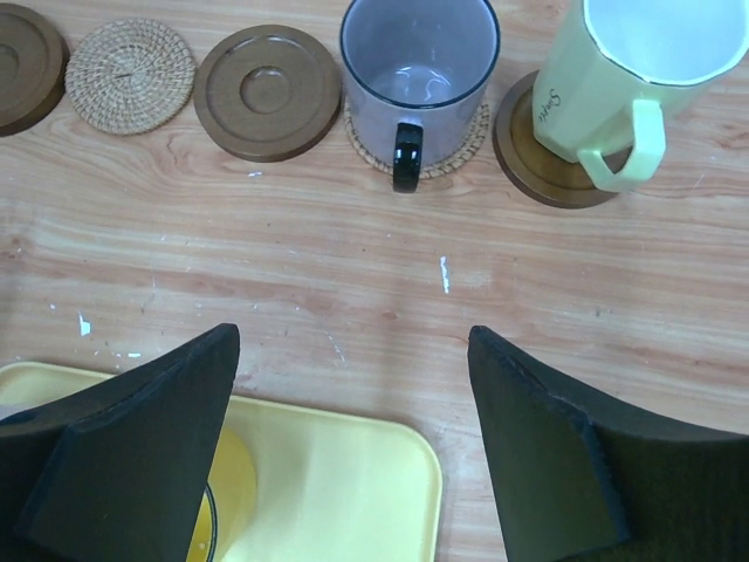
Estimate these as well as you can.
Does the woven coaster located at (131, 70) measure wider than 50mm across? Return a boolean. true
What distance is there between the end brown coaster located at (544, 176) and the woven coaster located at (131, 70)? about 321mm
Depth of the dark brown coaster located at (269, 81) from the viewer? about 342mm
